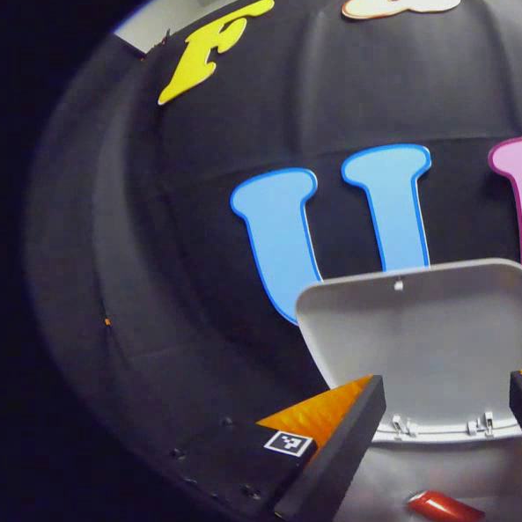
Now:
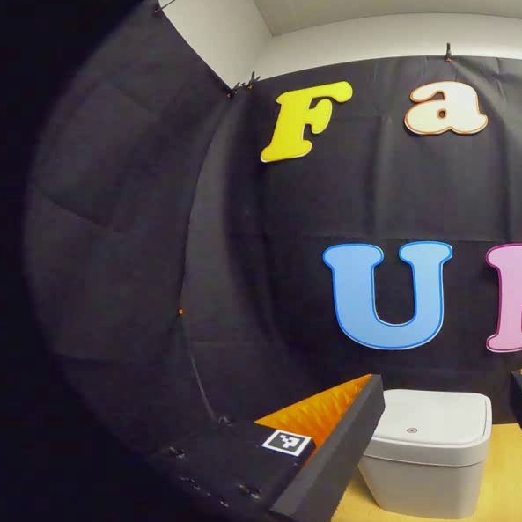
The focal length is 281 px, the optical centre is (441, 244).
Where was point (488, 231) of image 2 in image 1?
[486, 121]
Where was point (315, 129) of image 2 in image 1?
[222, 48]
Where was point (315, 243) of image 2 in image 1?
[220, 185]
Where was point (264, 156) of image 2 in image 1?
[162, 98]
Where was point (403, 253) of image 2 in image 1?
[349, 171]
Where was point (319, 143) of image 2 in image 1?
[227, 60]
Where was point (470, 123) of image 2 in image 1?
[436, 2]
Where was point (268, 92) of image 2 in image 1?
[178, 39]
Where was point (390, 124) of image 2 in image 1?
[321, 17]
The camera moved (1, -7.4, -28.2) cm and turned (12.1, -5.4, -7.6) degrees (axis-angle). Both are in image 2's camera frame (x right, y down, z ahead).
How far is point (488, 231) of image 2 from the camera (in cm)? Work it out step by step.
Same point in image 1: (486, 121)
Lens distortion: too large to triangulate
Estimated depth ≈ 69.4 cm
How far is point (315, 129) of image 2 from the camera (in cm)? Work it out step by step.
Same point in image 1: (222, 48)
Lens distortion: too large to triangulate
Estimated depth ≈ 73.7 cm
